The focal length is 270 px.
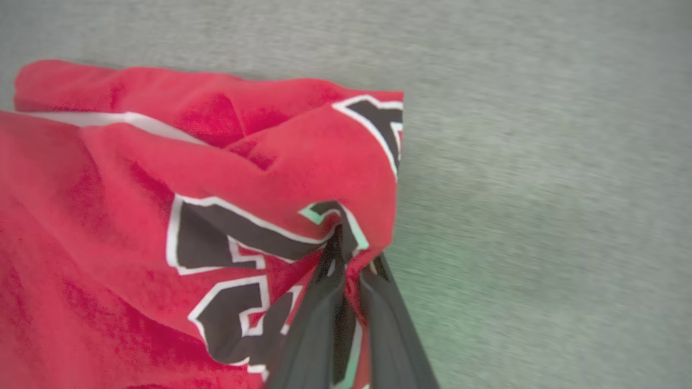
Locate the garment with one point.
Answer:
[162,205]

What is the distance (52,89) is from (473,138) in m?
0.201

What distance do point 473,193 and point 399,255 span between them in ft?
0.143

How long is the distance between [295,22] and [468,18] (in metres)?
0.082

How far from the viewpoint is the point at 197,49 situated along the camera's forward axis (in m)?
0.130

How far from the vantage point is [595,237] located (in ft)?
0.387

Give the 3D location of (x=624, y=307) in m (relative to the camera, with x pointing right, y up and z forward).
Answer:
(0.128, -0.052, 0.117)

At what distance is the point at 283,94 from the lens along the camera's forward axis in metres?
0.109

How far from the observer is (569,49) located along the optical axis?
0.122m

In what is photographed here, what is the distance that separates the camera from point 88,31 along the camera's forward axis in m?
0.136

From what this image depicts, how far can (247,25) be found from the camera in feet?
0.425

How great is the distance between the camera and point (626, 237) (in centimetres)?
11.7

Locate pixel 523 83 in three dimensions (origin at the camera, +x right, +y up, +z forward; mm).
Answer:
(82, 51, 122)

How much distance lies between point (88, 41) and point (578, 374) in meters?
0.297

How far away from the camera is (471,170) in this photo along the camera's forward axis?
0.121m
